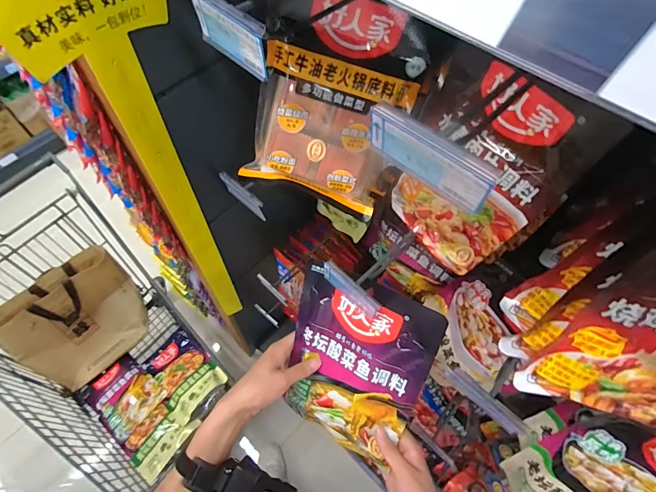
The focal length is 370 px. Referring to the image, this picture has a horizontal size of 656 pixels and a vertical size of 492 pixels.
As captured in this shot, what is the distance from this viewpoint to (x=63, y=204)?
98.3 cm

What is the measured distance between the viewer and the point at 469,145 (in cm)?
41.0

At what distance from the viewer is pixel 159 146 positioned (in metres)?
0.488

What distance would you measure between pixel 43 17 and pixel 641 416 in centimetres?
69.0

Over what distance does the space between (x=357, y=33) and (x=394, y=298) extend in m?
0.303

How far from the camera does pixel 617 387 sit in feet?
1.224

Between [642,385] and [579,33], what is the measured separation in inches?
13.84

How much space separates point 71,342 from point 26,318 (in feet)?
0.608

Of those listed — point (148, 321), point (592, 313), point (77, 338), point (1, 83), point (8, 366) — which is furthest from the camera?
point (1, 83)

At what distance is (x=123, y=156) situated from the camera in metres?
0.541

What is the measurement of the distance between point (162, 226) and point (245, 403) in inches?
16.13

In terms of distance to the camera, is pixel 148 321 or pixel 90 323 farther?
pixel 148 321

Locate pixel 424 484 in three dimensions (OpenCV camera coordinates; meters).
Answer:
(0.114, 0.288, 0.459)

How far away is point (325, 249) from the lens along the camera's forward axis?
2.731 ft

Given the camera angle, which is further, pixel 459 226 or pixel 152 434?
pixel 152 434

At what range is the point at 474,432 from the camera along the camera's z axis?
0.725m

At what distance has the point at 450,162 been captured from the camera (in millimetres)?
216

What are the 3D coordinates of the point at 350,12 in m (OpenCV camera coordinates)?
(0.023, -0.250, 0.400)

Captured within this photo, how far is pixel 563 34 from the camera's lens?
156mm

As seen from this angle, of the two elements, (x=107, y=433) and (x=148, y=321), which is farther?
(x=148, y=321)

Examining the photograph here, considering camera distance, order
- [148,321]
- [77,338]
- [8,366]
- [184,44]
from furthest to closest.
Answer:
[148,321], [77,338], [8,366], [184,44]

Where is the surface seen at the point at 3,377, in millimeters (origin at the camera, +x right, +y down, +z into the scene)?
(-846, 345, 877)

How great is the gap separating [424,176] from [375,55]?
249 millimetres
